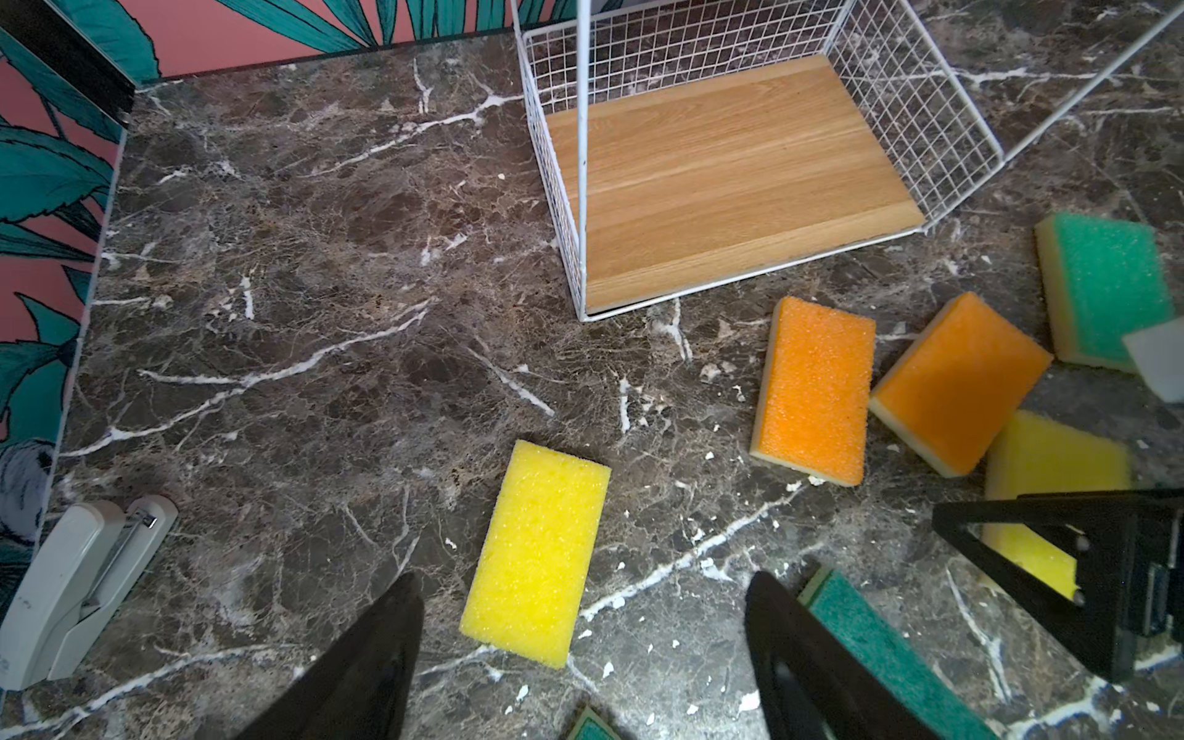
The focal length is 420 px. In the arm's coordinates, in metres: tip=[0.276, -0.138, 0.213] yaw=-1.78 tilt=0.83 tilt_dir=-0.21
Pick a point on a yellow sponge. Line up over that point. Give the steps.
Yellow sponge: at (535, 554)
Going straight down, the gripper lands at: (576, 551)
Error right in the image ≈ -0.026 m
Error up in the image ≈ -0.001 m
Image right, in the arm's axes = (cos(yaw), sin(yaw)) = (cos(-1.78), sin(-1.78)) = (-0.208, -0.978)
Image up, in the arm's axes = (-sin(yaw), cos(yaw)) = (0.978, -0.208)
Move = error right × image right + error up × image up = -0.026 × (-0.208, -0.978) + (-0.001) × (0.978, -0.208) = (0.004, 0.026) m
New position = tip + move = (0.276, -0.138) + (0.004, 0.026) = (0.280, -0.112) m
Length of the move = √(0.004² + 0.026²) = 0.026 m
Lined up to begin with (within 0.02 m)? 0.026 ≥ 0.02, so no
